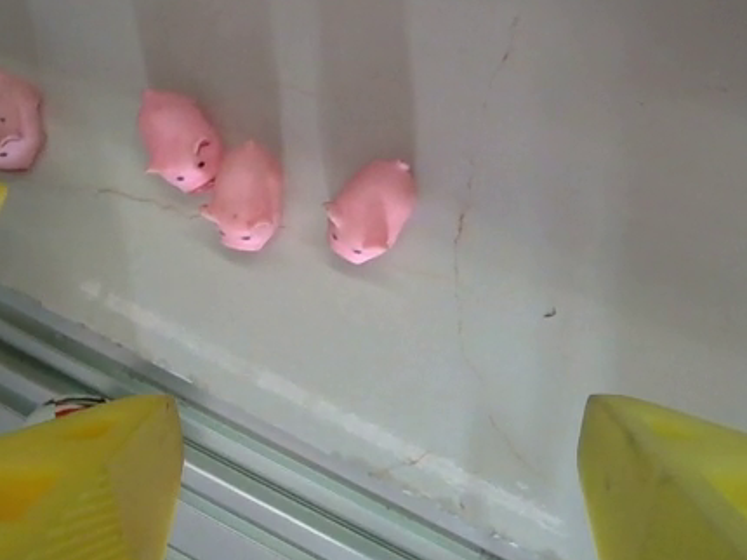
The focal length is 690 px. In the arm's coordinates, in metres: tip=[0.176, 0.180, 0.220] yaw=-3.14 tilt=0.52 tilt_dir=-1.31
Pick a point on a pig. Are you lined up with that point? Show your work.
Pig: pixel (369, 211)
Spot straight below the gripper: (446, 280)
Error right in the picture ≈ -0.031 m
Error up in the picture ≈ 0.030 m
Picture right, in the arm's axes = (cos(yaw), sin(yaw)) = (cos(-3.14), sin(-3.14)) = (-1.000, -0.002)
Picture up, in the arm's axes = (-sin(yaw), cos(yaw)) = (0.002, -1.000)
Move = error right * picture right + error up * picture up = -0.031 * (-1.000, -0.002) + 0.030 * (0.002, -1.000) = (0.031, -0.030) m
Goal = tip + move = (0.176, 0.180) + (0.031, -0.030) = (0.207, 0.150) m
Length of the move = sqrt(0.031^2 + (-0.030)^2) = 0.043 m
Lined up (within 0.02 m)? 0.043 >= 0.02, so no
